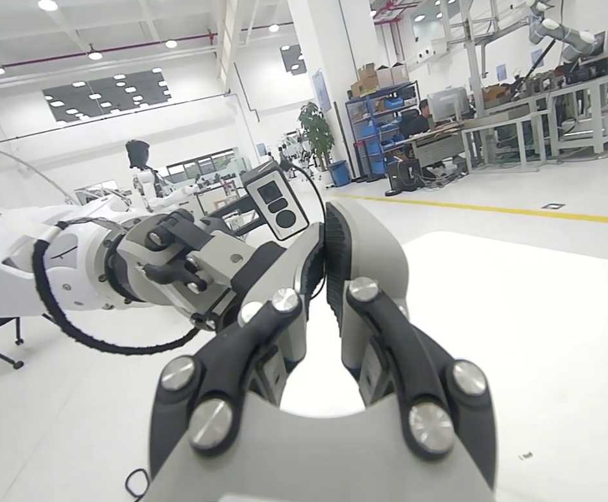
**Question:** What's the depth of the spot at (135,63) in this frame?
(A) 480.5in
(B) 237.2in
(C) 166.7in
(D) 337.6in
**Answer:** B

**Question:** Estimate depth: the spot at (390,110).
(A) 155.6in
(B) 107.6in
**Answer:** A

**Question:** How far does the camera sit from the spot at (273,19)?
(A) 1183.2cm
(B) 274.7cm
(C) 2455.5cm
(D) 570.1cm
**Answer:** D

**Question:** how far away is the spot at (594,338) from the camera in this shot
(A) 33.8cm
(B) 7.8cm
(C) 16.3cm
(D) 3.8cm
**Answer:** A

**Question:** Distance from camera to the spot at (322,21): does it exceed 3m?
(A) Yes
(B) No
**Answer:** A

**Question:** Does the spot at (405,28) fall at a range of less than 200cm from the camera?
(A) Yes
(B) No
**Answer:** B

